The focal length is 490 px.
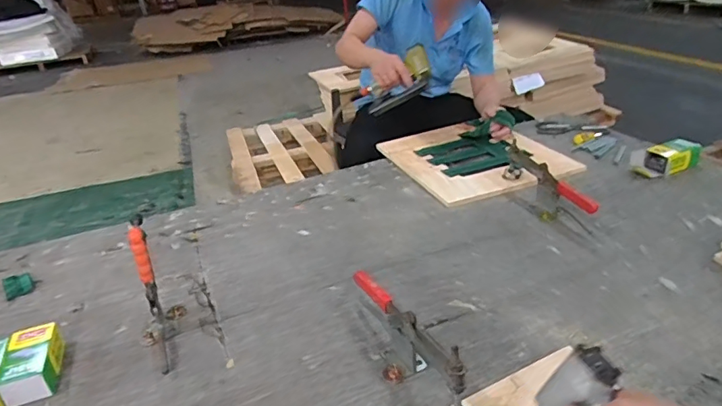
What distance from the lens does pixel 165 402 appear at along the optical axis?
725 mm

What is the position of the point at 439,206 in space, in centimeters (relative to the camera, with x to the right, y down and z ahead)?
(18.3, 0.7, 115.4)

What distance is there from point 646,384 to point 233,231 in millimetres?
848

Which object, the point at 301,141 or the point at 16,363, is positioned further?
the point at 301,141

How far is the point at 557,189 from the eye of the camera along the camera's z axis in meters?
1.06

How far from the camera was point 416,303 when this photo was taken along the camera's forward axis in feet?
2.87

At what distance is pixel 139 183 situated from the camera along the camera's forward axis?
2.65 m

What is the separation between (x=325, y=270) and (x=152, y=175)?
81.70 inches

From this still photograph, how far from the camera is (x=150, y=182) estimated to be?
8.709 feet

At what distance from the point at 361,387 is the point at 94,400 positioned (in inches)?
15.55

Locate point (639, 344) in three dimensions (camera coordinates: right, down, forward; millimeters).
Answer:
(424, 215, 753)

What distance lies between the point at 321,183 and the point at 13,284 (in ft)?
2.34

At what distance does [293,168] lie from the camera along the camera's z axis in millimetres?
2397

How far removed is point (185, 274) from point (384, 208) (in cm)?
46.2

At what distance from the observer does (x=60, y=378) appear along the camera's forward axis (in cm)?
77.2

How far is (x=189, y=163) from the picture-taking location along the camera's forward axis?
9.272 ft

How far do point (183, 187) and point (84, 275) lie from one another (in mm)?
1604

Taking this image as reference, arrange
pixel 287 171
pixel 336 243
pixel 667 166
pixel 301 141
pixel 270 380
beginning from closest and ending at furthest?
pixel 270 380, pixel 336 243, pixel 667 166, pixel 287 171, pixel 301 141

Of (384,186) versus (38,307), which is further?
(384,186)

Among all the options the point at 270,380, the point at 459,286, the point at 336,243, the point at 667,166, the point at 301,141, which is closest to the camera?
the point at 270,380

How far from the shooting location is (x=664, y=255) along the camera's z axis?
949 mm

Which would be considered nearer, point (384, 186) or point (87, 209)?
point (384, 186)

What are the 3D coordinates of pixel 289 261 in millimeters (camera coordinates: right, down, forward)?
(-145, 119, 1011)
